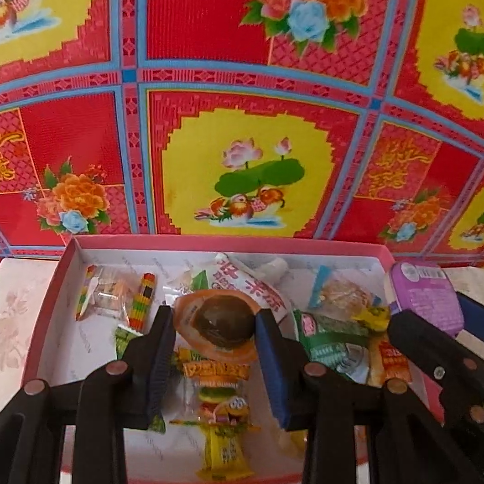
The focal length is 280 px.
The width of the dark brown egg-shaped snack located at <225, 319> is 2.5cm.
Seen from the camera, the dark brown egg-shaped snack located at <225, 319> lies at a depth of 11.4cm.
